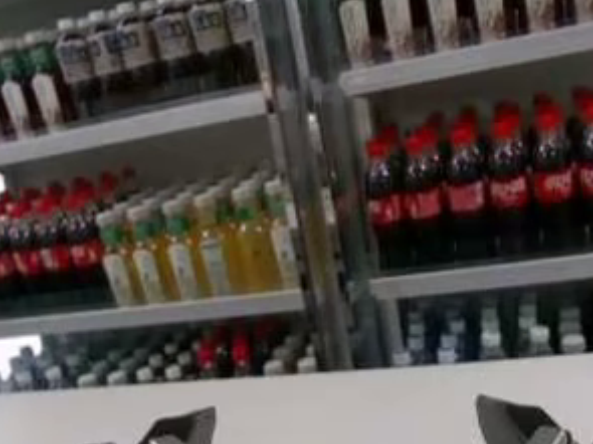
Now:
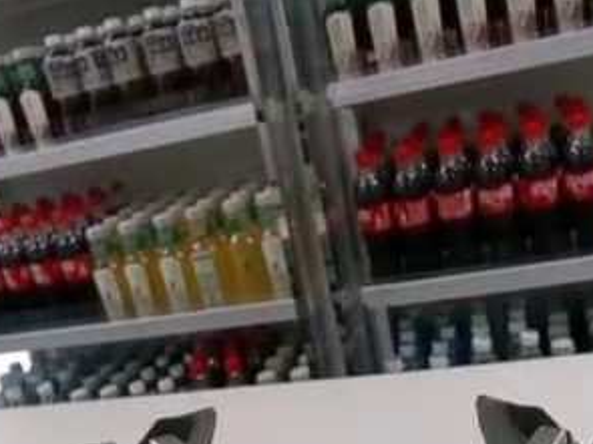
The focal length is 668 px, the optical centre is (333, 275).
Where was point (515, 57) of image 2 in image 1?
[531, 47]
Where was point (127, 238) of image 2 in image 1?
[137, 224]
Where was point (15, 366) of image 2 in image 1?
[25, 350]
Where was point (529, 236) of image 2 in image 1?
[542, 230]
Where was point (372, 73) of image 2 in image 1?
[386, 61]
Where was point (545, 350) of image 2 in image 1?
[555, 347]
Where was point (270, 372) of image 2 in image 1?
[277, 362]
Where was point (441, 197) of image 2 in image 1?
[452, 189]
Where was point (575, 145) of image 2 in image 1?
[591, 138]
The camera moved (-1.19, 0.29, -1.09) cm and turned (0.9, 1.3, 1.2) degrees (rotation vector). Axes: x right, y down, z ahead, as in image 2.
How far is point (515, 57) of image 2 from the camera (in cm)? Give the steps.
Same point in image 1: (531, 47)
Lens distortion: small
With the camera's turn undone = (531, 47) rotated by (-0.9, -1.3, -1.2) degrees = (509, 56)
Parallax in x = 509 − 515 = -6 px, too small to triangulate
Depth ≈ 104.5 cm
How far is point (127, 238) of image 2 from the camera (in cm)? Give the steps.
Same point in image 1: (137, 224)
Lens distortion: small
With the camera's turn undone = (137, 224) rotated by (-0.9, -1.3, -1.2) degrees = (120, 239)
Parallax in x = 120 − 127 = -7 px, too small to triangulate
Depth ≈ 128.5 cm
